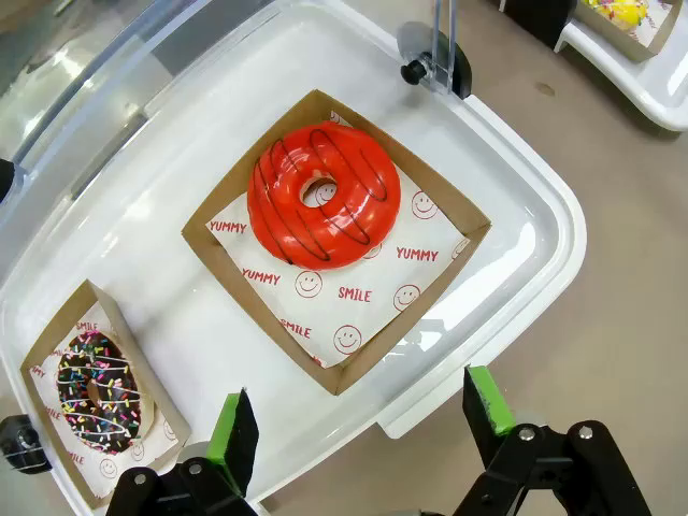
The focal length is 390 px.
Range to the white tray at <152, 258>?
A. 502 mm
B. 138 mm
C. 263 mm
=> C
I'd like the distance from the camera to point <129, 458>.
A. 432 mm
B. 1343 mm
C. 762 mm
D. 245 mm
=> D
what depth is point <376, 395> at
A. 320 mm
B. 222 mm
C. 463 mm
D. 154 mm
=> B
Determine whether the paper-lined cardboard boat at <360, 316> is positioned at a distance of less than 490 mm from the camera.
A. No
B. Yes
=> B
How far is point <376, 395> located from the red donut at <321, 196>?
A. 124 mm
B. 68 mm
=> A
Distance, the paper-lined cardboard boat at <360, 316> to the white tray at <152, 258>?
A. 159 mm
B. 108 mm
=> A
